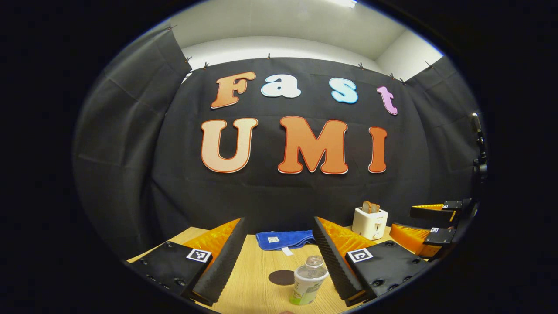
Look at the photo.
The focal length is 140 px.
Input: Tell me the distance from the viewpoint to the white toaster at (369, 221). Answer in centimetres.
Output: 43.2 cm
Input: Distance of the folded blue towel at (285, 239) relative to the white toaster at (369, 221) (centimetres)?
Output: 37.3 cm
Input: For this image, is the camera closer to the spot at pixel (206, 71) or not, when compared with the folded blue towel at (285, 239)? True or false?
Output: False
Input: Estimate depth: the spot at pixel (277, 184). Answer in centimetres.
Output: 60.5 cm
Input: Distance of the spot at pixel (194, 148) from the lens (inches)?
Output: 23.5 in
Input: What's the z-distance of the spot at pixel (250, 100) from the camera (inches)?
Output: 25.5 in
